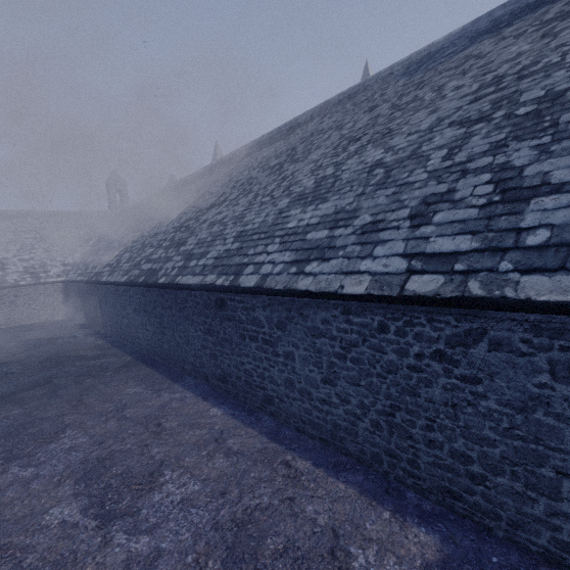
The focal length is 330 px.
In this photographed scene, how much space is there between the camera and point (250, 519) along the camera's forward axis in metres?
4.31

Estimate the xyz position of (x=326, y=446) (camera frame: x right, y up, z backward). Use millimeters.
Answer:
(742, -2906, -5742)

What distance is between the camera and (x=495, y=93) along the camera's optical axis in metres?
5.74

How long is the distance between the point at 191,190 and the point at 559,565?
19.6 m

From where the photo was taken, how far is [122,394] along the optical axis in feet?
29.8

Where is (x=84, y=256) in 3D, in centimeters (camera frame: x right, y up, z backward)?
(-1651, 227, -2733)

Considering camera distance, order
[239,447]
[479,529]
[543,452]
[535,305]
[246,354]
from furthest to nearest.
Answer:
[246,354] > [239,447] > [479,529] > [543,452] > [535,305]

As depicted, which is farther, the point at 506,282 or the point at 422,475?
the point at 422,475

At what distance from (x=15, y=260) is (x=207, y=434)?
26686 mm

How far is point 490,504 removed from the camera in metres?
3.71

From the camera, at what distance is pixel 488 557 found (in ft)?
11.3

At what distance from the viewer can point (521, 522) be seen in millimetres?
3489

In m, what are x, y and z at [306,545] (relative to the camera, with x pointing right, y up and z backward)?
(0.27, -3.15, -3.82)

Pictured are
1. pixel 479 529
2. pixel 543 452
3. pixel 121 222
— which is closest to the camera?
pixel 543 452

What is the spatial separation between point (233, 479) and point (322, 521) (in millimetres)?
1636

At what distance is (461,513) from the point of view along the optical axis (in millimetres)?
3998

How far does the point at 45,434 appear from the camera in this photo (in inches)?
284

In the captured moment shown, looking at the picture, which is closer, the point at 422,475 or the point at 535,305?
the point at 535,305

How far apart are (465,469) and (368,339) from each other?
1.96 meters

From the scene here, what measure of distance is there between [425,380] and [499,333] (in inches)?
43.8

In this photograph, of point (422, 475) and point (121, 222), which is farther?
point (121, 222)

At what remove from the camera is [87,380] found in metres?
10.5

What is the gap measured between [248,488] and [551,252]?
16.4 feet
